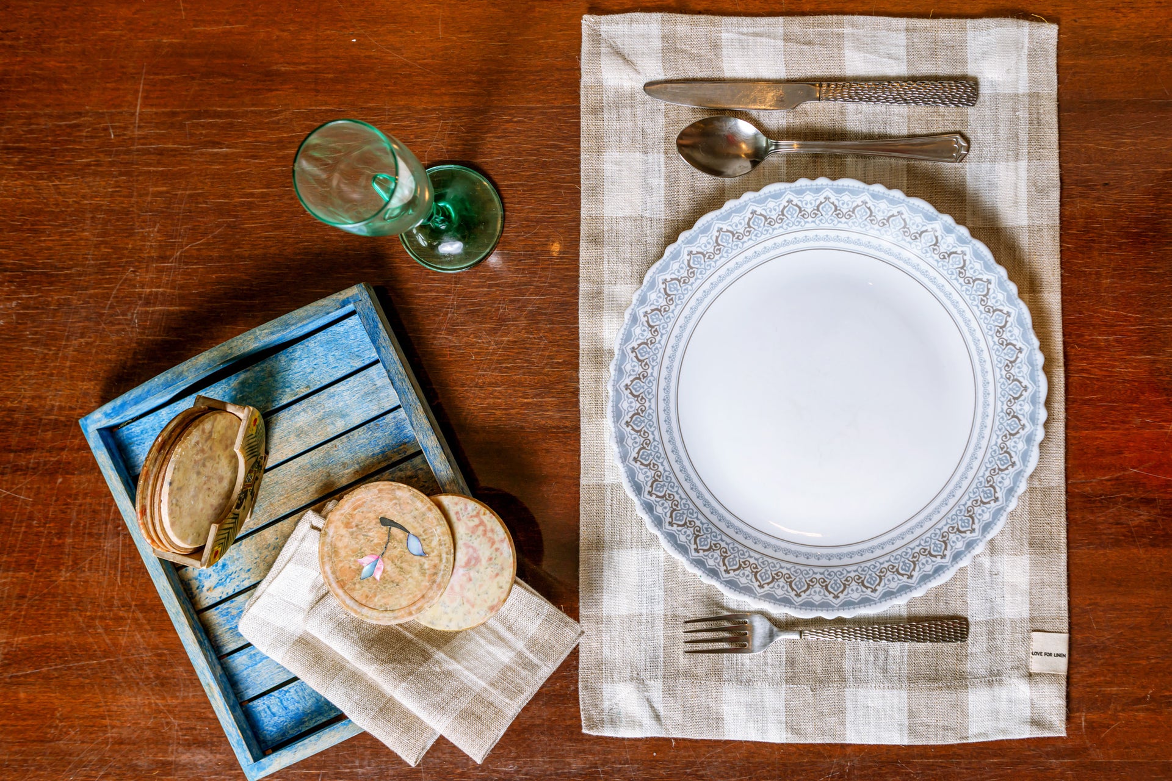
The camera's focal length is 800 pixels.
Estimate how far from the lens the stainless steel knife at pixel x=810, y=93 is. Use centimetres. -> 52.1 centimetres.
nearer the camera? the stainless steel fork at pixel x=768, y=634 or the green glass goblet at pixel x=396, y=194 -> The green glass goblet.
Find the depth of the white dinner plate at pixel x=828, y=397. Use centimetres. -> 51.6 centimetres.
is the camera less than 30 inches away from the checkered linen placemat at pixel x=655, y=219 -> Yes.
